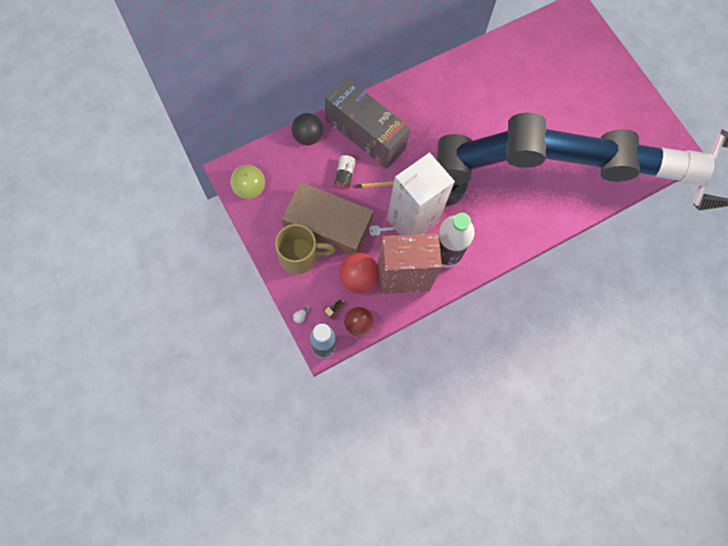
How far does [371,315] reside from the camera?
51.31 inches

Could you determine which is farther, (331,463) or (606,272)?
(606,272)

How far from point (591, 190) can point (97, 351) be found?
1.445 meters

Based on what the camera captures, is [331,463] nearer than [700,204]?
No

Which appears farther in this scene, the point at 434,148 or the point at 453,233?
the point at 434,148

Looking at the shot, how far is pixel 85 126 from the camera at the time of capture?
2.219 m

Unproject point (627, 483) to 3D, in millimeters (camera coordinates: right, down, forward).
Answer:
(755, 604, 1957)

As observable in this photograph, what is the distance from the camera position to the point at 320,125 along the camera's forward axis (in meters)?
1.403

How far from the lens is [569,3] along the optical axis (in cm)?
157.4

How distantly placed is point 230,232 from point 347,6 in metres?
0.806

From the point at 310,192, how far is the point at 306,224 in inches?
2.68

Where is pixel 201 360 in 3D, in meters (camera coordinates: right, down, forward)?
(-0.479, 0.259, 2.013)

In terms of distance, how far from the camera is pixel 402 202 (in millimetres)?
1257

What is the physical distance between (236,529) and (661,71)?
2.025 meters

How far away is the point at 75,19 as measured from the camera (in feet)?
7.655

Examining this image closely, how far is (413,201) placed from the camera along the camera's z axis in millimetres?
1204

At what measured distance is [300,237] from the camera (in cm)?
136.6
